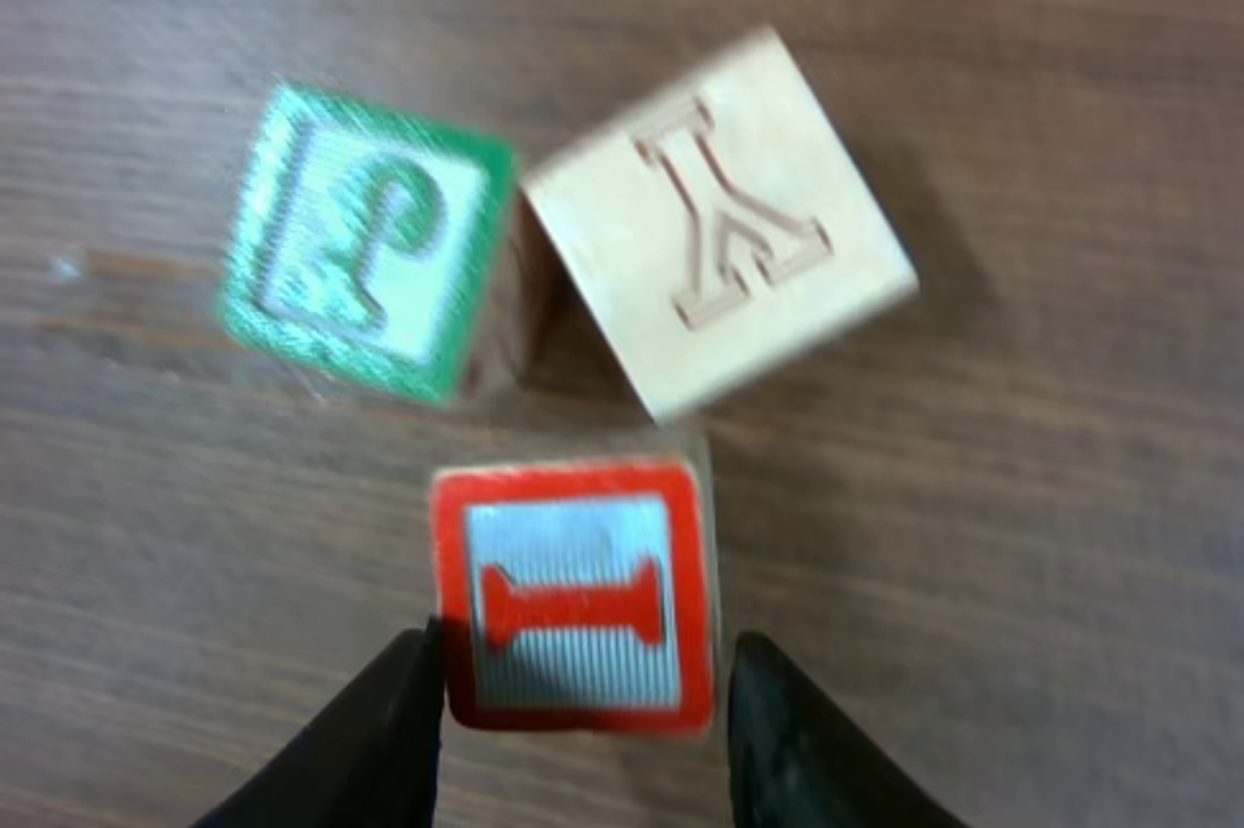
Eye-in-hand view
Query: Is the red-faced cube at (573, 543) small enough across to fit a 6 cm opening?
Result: Yes.
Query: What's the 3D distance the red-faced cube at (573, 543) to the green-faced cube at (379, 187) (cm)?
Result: 4.4
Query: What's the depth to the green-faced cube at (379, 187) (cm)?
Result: 9.1
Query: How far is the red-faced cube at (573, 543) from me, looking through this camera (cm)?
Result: 9.0
